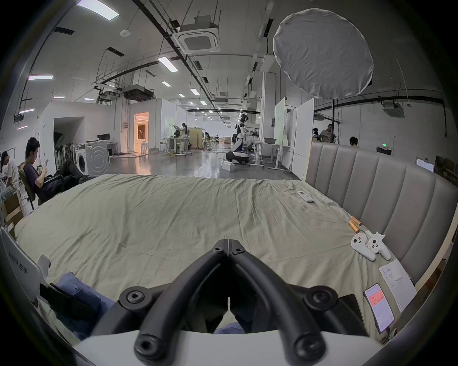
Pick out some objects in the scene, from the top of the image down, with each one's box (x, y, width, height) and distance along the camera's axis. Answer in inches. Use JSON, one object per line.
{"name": "ceiling air conditioner", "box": [122, 84, 32, 18], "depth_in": 178.7}
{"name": "white box", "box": [222, 161, 13, 10], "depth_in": 126.4}
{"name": "white remote control", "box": [297, 191, 17, 12], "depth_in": 28.2}

